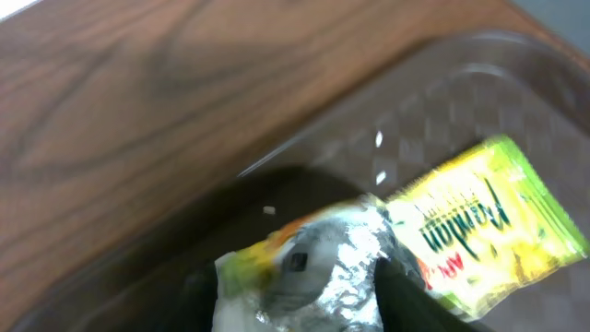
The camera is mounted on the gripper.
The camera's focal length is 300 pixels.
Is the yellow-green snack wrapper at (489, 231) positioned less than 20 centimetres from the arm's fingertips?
Yes.
